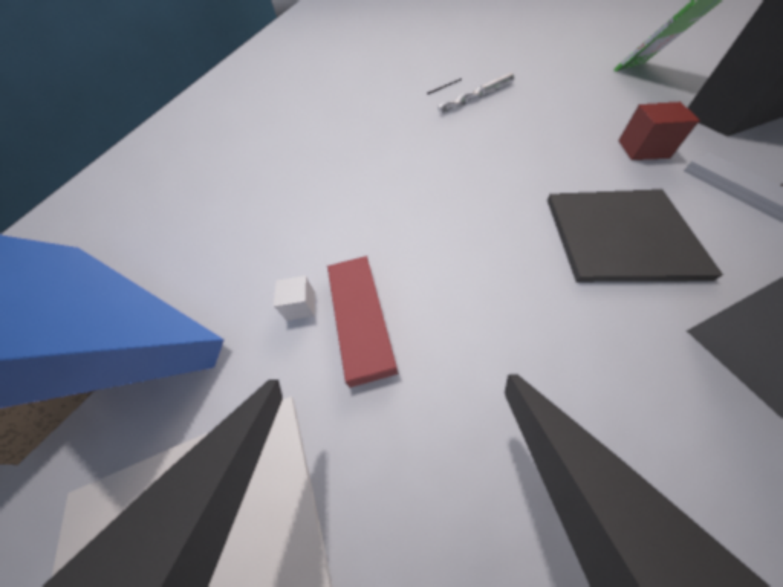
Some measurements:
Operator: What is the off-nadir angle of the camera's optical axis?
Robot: 33 deg
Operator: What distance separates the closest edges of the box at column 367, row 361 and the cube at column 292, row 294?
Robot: 0.5 in
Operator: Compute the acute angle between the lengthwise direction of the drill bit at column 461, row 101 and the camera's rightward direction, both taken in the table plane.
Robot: 34 deg
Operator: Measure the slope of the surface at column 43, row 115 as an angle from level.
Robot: 90 deg
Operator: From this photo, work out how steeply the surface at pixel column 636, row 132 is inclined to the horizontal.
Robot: 90 deg
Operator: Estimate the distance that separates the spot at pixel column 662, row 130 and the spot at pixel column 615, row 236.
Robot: 4.1 in
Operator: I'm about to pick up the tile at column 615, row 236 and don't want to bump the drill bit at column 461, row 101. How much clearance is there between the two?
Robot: 6.0 in
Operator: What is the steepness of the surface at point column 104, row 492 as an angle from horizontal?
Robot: 0 deg
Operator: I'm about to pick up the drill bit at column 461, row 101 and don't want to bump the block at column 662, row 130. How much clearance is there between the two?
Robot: 5.4 in
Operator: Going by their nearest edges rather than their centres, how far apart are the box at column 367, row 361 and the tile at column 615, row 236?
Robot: 4.7 in
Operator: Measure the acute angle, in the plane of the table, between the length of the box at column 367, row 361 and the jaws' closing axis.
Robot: 77 deg
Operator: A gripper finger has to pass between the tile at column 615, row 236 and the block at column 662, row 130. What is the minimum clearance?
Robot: 1.7 in
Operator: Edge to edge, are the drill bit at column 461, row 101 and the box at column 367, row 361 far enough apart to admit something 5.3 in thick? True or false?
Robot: true
